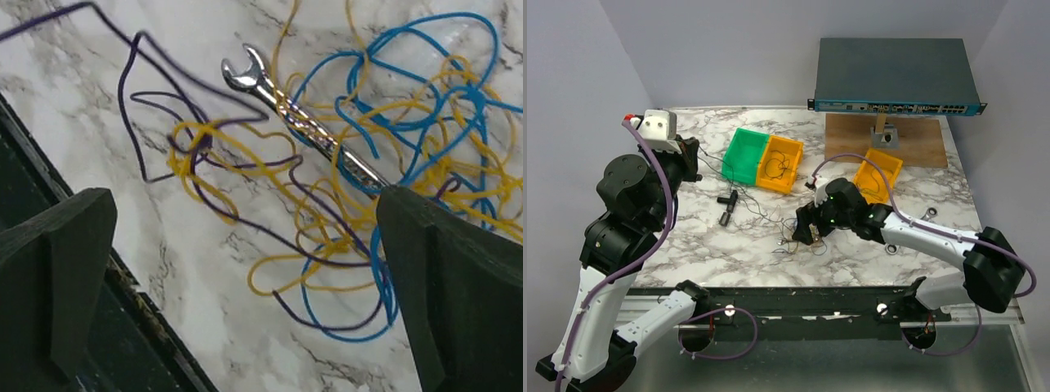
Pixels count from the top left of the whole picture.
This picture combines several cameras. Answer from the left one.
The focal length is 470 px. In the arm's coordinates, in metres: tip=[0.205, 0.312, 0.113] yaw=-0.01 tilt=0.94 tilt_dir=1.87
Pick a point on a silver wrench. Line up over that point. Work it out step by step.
Silver wrench: at (297, 114)
Where the gripper would land: (326, 173)
Gap right in the picture: about -0.014 m
Gap up in the picture: about 0.030 m
Picture right, in the arm's axes = (cos(yaw), sin(yaw)) = (cos(-0.01), sin(-0.01)) = (1.000, -0.010)
Picture up, in the arm's axes = (-sin(yaw), cos(yaw)) = (0.010, 1.000)
Move = gap right * picture right + gap up * picture up = -0.014 * (1.000, -0.010) + 0.030 * (0.010, 1.000) = (-0.014, 0.030) m
New position = tip + move = (0.205, 0.312) + (-0.014, 0.030) = (0.191, 0.342) m
Length of the move = sqrt((-0.014)^2 + 0.030^2) = 0.033 m
Lined up before the move (within 0.02 m)? 0.033 >= 0.02, so no
